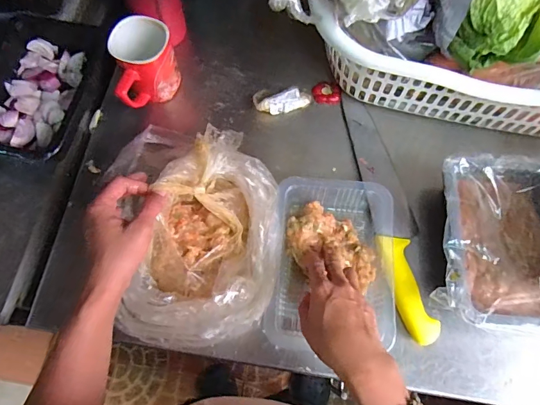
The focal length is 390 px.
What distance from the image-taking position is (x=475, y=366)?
45.1 cm

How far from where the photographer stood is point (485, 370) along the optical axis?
0.451 metres

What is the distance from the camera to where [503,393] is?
1.447 ft

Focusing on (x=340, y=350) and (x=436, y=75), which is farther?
(x=436, y=75)

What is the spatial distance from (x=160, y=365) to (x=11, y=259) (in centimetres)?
84.9

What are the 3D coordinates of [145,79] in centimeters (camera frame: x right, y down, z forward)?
(-16.4, -16.2, 51.8)

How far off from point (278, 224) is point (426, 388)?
0.816 ft

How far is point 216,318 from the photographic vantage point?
16.15 inches

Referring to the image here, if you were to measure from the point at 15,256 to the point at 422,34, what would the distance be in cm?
54.6

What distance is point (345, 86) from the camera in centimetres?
53.5

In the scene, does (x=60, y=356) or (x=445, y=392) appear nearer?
(x=60, y=356)

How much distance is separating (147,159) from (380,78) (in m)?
0.317

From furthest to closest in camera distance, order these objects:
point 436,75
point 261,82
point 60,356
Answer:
point 261,82 → point 436,75 → point 60,356

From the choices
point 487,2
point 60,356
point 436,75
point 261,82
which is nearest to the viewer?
point 60,356

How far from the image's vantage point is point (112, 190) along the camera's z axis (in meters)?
0.384

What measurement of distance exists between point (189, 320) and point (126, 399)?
0.917 meters

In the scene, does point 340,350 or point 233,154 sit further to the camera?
point 233,154

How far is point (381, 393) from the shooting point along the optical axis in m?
0.324

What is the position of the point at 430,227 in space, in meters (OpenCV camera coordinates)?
(0.209, 0.032, 0.512)

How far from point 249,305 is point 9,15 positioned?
48.1 cm

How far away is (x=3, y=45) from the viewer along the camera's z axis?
0.506 m

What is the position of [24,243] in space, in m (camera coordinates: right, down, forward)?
(-0.288, 0.048, 0.460)

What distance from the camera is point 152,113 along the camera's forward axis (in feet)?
1.872
